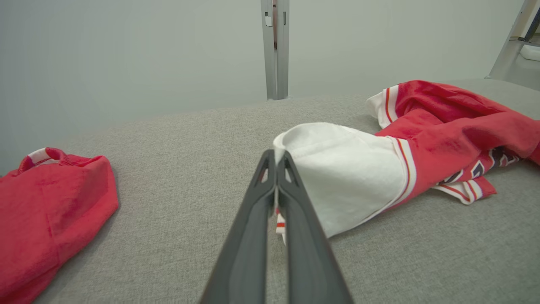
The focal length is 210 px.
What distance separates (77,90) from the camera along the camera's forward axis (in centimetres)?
58.5

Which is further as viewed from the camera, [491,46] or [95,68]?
[491,46]

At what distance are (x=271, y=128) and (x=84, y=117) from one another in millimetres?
676

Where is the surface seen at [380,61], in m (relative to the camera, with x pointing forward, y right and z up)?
(0.734, 0.403, 0.305)

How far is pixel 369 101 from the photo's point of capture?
0.300 m

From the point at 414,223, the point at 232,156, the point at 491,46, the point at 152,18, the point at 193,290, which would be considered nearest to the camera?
the point at 193,290

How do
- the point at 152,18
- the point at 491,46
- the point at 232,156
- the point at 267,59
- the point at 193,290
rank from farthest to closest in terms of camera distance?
1. the point at 491,46
2. the point at 267,59
3. the point at 152,18
4. the point at 232,156
5. the point at 193,290

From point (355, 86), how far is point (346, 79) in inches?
2.02

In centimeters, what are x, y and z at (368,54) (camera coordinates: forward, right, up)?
(71.0, 34.5, 31.8)

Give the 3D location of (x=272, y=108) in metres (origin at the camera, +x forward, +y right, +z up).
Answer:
(0.374, 0.006, 0.066)

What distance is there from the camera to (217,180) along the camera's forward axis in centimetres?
22.8

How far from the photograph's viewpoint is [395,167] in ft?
0.485

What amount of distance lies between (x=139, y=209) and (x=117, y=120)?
605 mm

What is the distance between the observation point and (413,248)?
0.161 metres

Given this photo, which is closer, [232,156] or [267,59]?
[232,156]

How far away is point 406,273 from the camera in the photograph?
5.83 inches

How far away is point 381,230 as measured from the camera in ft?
0.568

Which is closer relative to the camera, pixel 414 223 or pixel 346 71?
pixel 414 223

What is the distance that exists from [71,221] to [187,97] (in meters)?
0.562

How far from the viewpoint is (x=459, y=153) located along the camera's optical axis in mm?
186

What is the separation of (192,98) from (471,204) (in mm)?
693

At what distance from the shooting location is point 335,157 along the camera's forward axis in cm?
12.0

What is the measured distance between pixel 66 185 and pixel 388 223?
281 mm
